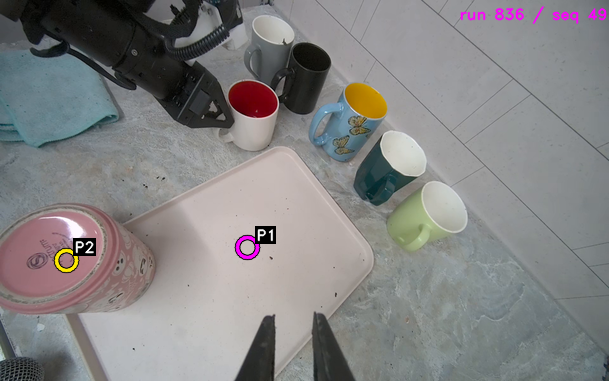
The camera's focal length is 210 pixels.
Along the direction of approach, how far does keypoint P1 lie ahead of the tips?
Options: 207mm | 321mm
207mm
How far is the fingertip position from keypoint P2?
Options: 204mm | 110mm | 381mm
204mm
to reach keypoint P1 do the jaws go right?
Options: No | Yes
No
